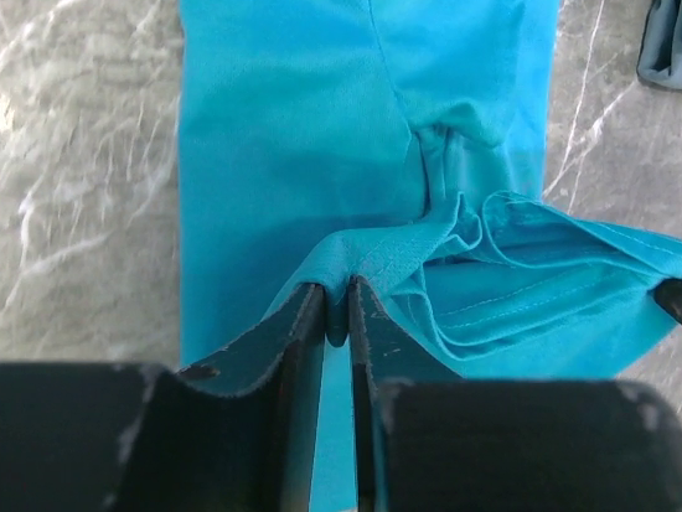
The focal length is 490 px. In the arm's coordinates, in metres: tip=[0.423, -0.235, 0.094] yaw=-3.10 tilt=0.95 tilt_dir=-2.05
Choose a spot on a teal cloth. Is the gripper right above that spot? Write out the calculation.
Teal cloth: at (367, 63)
Going straight down, the gripper lands at: (337, 285)
Error right in the image ~ 0.046 m
Error up in the image ~ 0.082 m
Image right, in the arm's axes = (cos(yaw), sin(yaw)) = (cos(-3.10), sin(-3.10)) = (-0.999, -0.042)
Image up, in the arm's axes = (-sin(yaw), cos(yaw)) = (0.042, -0.999)
Move = error right * image right + error up * image up = 0.046 * (-0.999, -0.042) + 0.082 * (0.042, -0.999) = (-0.043, -0.084) m
Goal = tip + move = (0.423, -0.235) + (-0.043, -0.084) = (0.380, -0.319) m
Length of the move = sqrt((-0.043)**2 + (-0.084)**2) = 0.094 m
Lined up (within 0.02 m)? 0.094 >= 0.02, so no
